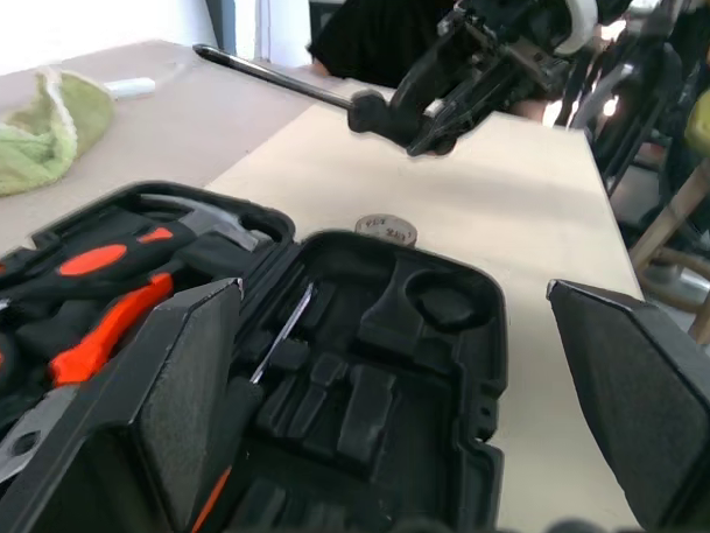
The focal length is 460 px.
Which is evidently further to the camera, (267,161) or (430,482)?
(267,161)

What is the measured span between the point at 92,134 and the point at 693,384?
0.507 metres

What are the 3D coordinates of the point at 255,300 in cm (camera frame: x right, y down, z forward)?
(-5.5, 1.9, 25.7)

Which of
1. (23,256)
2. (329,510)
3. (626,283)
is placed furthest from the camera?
(626,283)

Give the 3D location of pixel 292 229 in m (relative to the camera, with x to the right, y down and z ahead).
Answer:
(-0.043, -0.026, 0.319)

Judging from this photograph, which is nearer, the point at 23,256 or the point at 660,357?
the point at 660,357

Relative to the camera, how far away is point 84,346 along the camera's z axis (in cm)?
21.8

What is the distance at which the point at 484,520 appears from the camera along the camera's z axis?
178 millimetres

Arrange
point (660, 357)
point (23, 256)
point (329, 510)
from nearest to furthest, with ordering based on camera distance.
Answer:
point (660, 357), point (329, 510), point (23, 256)

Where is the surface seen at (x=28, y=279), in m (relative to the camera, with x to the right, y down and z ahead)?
(-0.181, 0.007, 0.255)

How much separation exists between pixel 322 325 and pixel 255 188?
168mm

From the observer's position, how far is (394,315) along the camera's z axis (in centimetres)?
26.7

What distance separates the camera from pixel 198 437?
2.96 inches

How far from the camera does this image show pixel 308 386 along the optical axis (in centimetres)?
22.4

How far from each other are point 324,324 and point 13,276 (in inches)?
6.75

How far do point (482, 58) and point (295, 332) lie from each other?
187 mm

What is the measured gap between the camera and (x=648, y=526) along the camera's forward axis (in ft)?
0.218

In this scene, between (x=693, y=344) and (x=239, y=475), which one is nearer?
(x=693, y=344)

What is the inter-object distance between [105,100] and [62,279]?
1.022 feet

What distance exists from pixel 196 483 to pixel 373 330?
0.187 m

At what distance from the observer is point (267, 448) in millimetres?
203

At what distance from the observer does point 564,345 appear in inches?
3.75

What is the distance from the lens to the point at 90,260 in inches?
10.49
